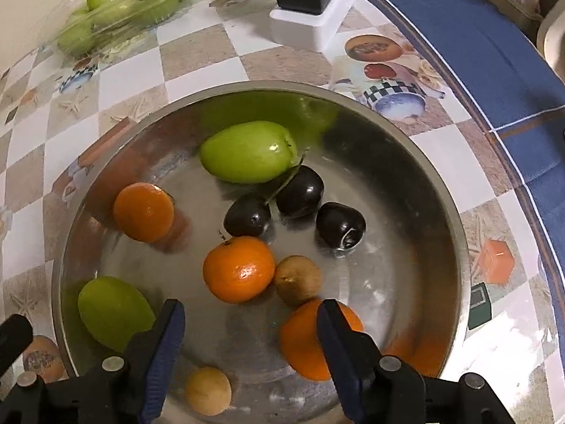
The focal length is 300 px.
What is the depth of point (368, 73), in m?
0.198
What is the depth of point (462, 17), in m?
0.206
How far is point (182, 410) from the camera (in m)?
0.153
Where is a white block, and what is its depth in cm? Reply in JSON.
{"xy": [294, 30], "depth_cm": 20.1}
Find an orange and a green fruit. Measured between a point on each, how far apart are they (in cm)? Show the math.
Orange: at (240, 267), depth ≈ 14.0 cm
Green fruit: at (256, 152), depth ≈ 15.8 cm
Gap across the image ≈ 6.0 cm
Depth gap = 15.8 - 14.0 = 1.8 cm
Total distance = √(gap across the image² + depth gap²) = √(6.0² + 1.8²) = 6.3 cm
